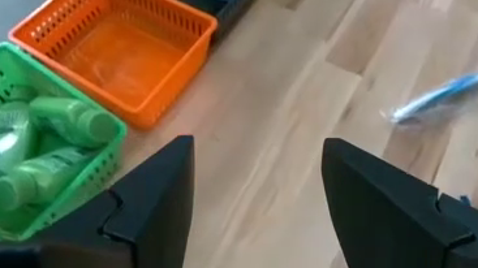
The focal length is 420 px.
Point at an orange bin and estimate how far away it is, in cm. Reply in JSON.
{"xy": [112, 34], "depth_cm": 43.4}
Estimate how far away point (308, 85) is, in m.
0.393
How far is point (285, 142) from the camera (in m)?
0.360
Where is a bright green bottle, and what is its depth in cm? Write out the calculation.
Position in the image: (31, 184)
Edges: (37, 158), (53, 201)
Size in pixels = √((53 - 37)² + (201 - 158)²) = 46 px
Actual size ≈ 3.1 cm
Distance = focal length · actual size / size in pixels = 420 · 3.1 / 46 = 28.3 cm
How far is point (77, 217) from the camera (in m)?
0.066
